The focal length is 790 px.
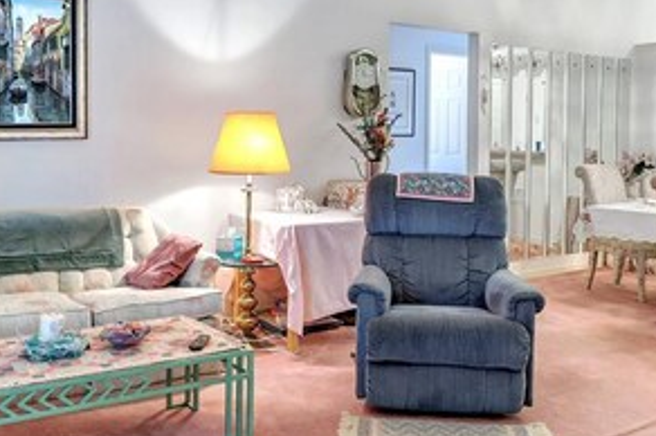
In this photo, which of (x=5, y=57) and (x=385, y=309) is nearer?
(x=385, y=309)

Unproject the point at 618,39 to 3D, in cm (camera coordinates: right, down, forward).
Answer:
(264, -163, 719)

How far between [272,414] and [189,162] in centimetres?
198

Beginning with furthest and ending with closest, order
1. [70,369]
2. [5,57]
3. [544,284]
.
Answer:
[544,284]
[5,57]
[70,369]

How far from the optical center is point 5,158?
4257mm

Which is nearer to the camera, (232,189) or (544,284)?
(232,189)

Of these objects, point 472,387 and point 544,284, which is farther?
point 544,284

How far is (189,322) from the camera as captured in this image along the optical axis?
11.2 ft

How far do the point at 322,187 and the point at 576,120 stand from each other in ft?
9.12

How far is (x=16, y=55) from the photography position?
13.8 feet

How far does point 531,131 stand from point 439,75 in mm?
1413

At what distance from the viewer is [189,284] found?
13.4 feet

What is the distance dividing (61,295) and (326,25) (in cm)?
263

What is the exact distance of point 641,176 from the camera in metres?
7.03

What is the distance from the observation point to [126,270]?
424 cm

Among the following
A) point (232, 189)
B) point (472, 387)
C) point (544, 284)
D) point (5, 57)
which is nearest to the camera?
point (472, 387)

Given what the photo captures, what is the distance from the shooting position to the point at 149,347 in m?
3.01

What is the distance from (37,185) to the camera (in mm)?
4362

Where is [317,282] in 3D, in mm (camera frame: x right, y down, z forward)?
(-60, 360, 4509)

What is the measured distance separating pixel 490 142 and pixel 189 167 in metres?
2.70

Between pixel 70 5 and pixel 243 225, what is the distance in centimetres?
163

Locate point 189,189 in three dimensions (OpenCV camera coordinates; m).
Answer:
(-0.86, -0.18, 4.91)

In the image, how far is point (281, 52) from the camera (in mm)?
5203
